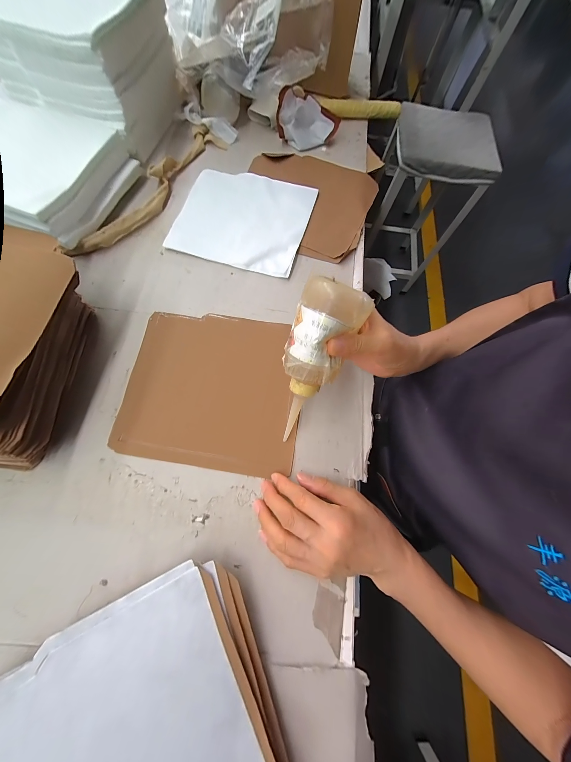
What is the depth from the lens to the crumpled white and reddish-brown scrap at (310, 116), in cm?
43.7
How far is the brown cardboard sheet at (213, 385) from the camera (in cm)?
31.4
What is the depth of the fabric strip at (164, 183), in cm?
39.1
